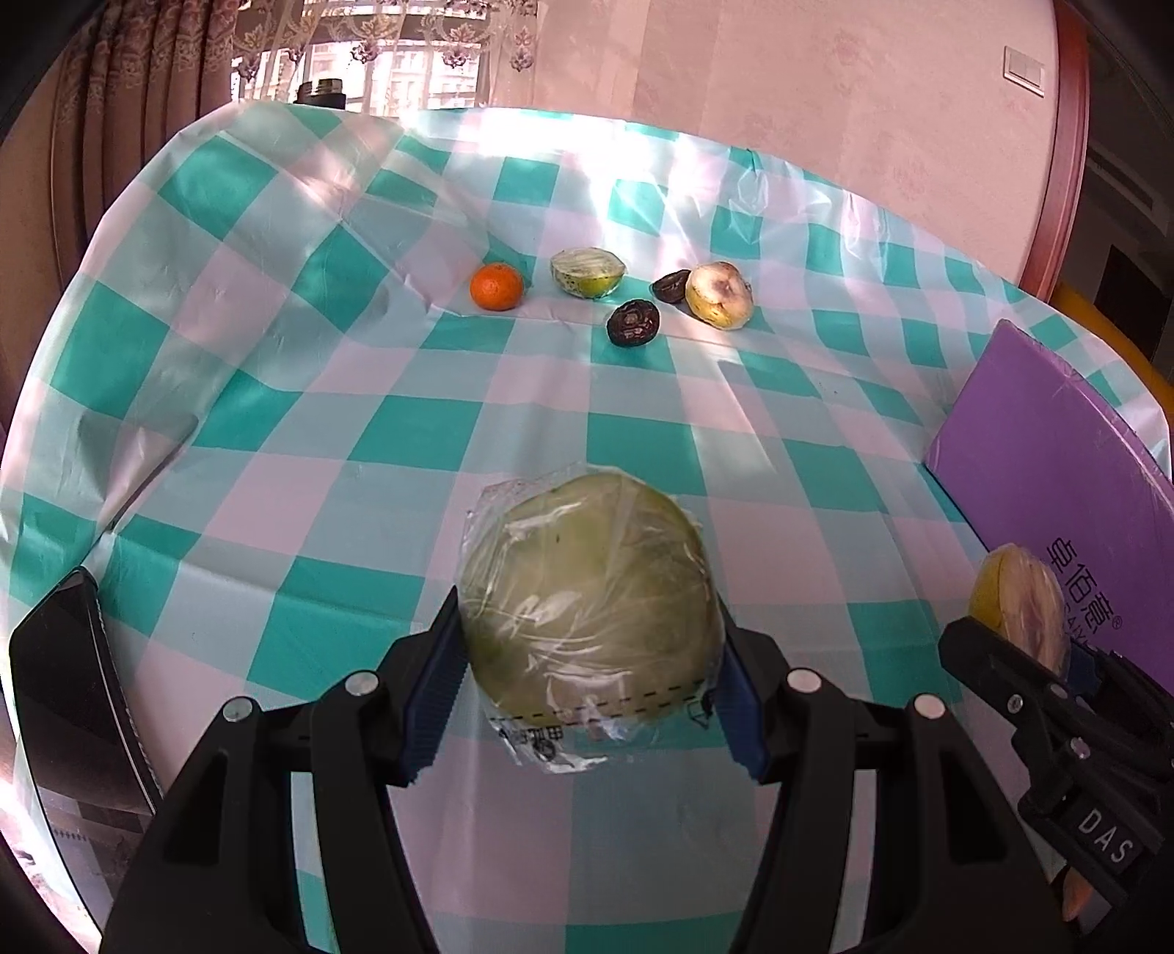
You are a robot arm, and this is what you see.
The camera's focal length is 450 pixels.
Name the wider object in real life: the pale fruit seen at (719, 296) or the dark fruit seen at (633, 323).
=> pale fruit
Keeping the orange fruit seen at (495, 286) where it is, which way must the pale fruit seen at (719, 296) be moved to reach it, right or left?
=> left
